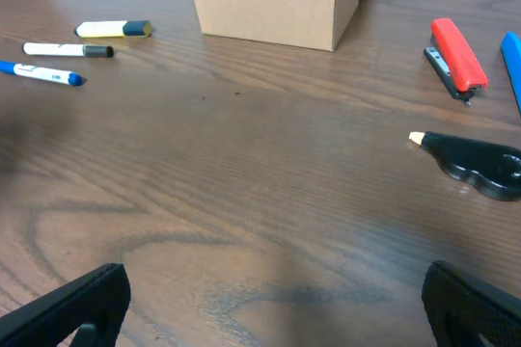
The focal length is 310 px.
the blue marker at column 67, row 77 left/right of gripper - left
camera depth of the blue marker at column 67, row 77 - 374 mm
gripper translation to the white marker at column 88, row 51 - 250 mm left, then 46 mm up, then 371 mm forward
